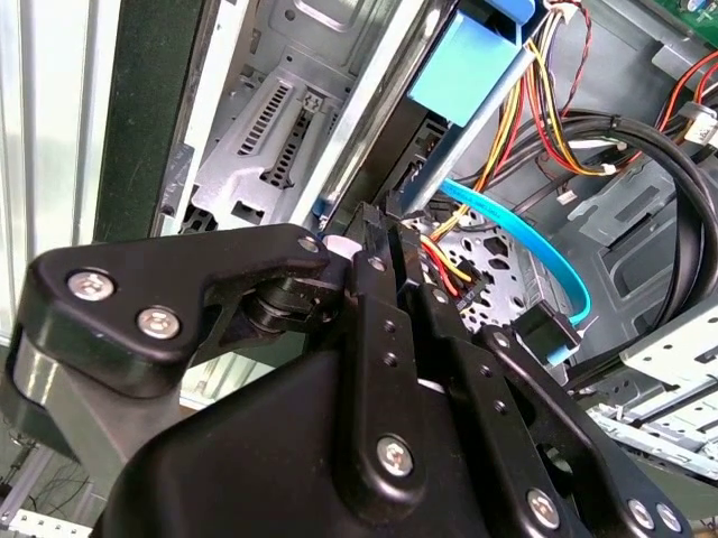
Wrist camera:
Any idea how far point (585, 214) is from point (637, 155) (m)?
0.042 m
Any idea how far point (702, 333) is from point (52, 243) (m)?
0.494 m
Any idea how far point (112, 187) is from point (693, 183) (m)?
0.245 m
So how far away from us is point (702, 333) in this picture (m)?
0.177 m
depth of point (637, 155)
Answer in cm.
24.0 cm
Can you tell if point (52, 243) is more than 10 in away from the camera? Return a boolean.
true
